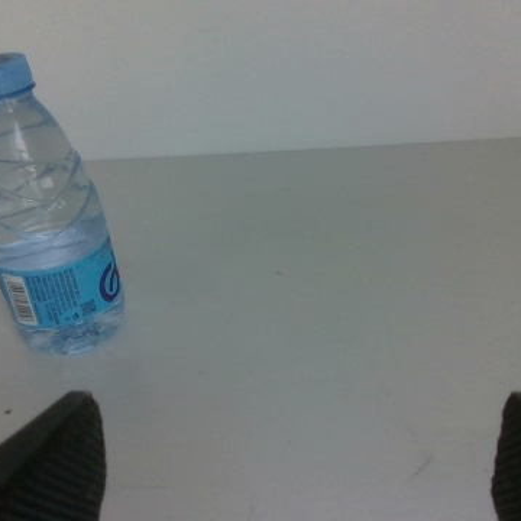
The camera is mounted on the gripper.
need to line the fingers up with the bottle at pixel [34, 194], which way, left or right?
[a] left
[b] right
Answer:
[a] left
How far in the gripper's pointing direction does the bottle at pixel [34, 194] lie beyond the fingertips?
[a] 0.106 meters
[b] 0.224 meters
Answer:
[b] 0.224 meters
